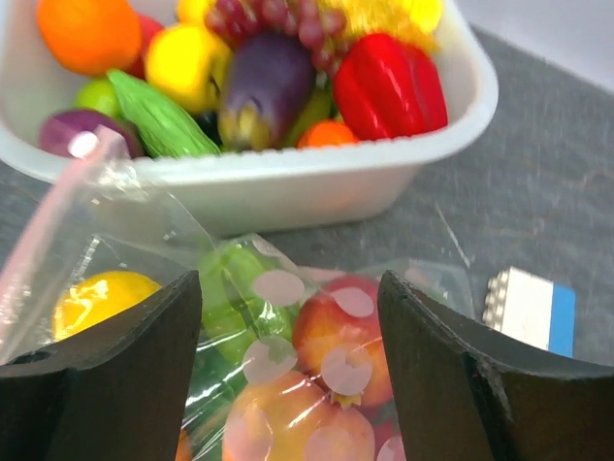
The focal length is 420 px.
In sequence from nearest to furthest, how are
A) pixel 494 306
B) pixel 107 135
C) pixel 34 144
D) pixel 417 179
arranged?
1. pixel 107 135
2. pixel 34 144
3. pixel 494 306
4. pixel 417 179

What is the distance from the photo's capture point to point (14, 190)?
0.370m

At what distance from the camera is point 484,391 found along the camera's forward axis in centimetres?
6.7

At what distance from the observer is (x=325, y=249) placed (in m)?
0.382

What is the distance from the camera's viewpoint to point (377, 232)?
39.7cm

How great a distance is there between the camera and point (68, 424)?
0.059m

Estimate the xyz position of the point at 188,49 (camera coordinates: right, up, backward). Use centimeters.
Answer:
(-9.7, 14.8, -33.8)

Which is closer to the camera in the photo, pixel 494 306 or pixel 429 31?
pixel 429 31

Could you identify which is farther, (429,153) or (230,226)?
(230,226)

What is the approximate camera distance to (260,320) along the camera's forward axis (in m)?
0.216

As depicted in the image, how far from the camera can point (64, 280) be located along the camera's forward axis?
0.697 feet

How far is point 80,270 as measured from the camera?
0.220m

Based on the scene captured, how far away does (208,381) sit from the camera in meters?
0.208

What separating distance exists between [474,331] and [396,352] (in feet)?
0.115

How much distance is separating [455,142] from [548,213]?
0.232m

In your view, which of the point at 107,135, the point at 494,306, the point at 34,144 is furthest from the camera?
the point at 494,306

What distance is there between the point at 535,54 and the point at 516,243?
292mm

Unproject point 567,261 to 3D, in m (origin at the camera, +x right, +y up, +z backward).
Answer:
(0.251, -0.030, -0.409)

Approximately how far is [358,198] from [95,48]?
23.4 centimetres

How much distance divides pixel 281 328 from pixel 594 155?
0.448 m

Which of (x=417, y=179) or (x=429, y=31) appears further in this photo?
(x=417, y=179)

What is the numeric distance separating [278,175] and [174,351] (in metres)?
0.143

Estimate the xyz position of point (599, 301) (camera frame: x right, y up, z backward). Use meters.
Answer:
(0.271, -0.066, -0.393)
